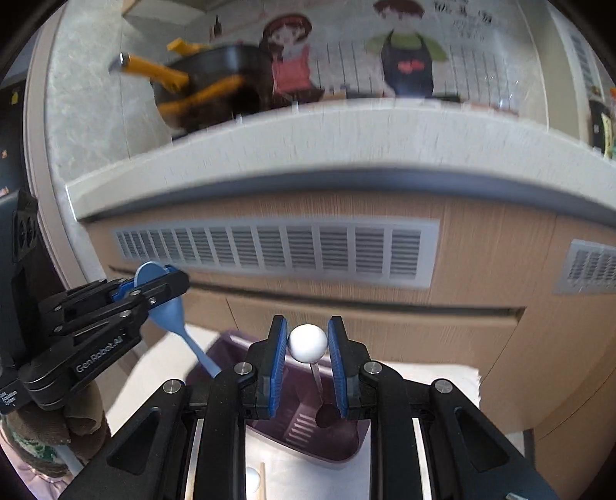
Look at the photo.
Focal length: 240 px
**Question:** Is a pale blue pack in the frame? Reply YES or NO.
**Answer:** NO

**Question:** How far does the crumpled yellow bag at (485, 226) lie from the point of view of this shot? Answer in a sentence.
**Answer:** I don't see the crumpled yellow bag anywhere in the frame.

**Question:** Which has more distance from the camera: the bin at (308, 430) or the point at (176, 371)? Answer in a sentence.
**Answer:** It's the point at (176, 371).

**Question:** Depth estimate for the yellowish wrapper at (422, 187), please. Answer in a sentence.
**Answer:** This photo doesn't show any yellowish wrapper.

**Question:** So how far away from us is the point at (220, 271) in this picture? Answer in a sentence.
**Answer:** It's 32.9 centimeters away.

